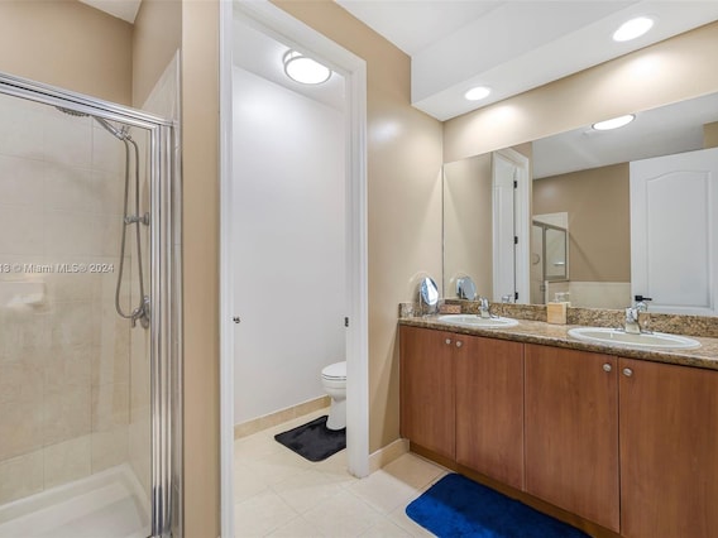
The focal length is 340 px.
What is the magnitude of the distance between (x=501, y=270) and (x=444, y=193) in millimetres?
708

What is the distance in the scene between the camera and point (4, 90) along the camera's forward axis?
1.18m

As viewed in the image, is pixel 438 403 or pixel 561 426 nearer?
pixel 561 426

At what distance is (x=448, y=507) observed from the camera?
67.3 inches

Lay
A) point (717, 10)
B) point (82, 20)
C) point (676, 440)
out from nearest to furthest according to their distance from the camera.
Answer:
point (676, 440) < point (717, 10) < point (82, 20)

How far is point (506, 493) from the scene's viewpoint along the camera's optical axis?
182 centimetres

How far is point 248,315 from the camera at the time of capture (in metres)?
2.49

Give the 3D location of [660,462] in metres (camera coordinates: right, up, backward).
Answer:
(1.13, -0.73, -1.29)

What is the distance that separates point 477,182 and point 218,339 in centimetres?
200

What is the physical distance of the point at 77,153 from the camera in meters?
1.63

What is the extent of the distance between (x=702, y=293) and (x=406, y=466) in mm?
1793

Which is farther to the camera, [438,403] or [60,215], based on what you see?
[438,403]

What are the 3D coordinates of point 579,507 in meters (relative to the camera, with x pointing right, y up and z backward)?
(0.96, -1.04, -1.49)

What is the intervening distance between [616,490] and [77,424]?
2504 millimetres

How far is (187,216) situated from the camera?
1.33m

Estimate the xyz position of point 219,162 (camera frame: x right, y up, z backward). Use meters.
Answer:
(-0.58, 0.44, -1.41)

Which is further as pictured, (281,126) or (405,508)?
(281,126)

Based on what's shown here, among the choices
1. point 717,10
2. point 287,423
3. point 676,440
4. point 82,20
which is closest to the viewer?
point 676,440

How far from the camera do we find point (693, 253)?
166 cm

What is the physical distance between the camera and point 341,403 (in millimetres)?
2537

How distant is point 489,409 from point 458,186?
154 centimetres

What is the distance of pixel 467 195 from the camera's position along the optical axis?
8.20 feet

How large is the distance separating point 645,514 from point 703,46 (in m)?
2.09
